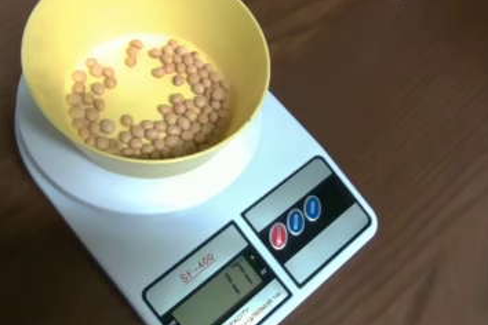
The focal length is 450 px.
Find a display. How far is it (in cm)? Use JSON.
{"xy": [229, 287], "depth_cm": 25.1}
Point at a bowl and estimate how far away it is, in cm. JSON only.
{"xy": [98, 11], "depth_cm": 24.2}
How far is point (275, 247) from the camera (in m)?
0.26
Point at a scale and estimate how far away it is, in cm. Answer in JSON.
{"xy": [217, 241], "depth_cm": 25.5}
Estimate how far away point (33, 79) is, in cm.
20.9
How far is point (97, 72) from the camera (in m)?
0.26
